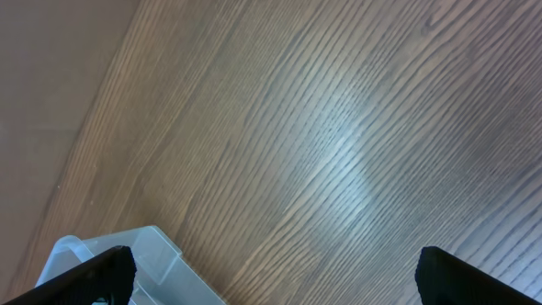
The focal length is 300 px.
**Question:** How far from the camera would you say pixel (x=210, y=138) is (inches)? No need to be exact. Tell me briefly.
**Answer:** Estimated at 17 inches.

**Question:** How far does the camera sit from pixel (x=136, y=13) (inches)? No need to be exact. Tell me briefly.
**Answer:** 18 inches or so.

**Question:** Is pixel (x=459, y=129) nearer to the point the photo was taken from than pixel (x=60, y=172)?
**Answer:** yes

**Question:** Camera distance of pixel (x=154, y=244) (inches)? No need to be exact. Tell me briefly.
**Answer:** 18 inches, roughly.

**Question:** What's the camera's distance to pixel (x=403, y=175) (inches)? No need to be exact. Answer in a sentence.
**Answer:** I'd estimate 13 inches.

